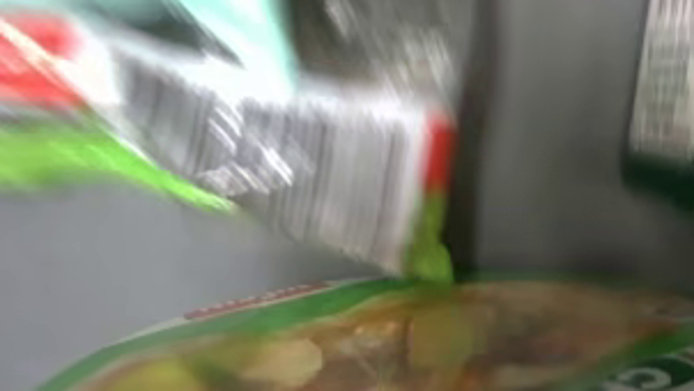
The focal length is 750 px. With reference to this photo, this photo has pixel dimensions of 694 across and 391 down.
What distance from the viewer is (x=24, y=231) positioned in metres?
0.110

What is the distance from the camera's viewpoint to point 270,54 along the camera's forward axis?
77mm

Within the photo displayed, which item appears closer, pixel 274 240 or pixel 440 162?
pixel 440 162

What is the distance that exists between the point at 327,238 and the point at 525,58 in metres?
0.037

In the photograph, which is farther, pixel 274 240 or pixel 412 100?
pixel 274 240

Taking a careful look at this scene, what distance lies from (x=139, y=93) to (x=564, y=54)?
0.055 metres

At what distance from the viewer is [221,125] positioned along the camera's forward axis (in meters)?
0.084

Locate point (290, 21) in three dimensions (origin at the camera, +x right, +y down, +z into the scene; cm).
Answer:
(-0.5, -1.7, 7.8)

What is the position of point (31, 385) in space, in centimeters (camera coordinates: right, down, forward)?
(-4.3, 2.7, 11.2)

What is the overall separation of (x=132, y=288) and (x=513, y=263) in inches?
2.10

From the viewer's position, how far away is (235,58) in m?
0.079

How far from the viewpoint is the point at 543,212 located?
104 mm

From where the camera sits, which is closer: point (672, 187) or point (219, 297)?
point (672, 187)

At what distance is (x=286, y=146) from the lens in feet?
0.277

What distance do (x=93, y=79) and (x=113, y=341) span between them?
44mm

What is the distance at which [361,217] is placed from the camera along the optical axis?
8.9 cm

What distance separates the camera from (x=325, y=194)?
0.287 ft

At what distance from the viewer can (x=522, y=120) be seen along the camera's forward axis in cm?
10.3

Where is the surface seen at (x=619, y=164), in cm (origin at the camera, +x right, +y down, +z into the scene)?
(3.8, -0.5, 10.1)

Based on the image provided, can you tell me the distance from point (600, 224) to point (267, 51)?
0.177 feet
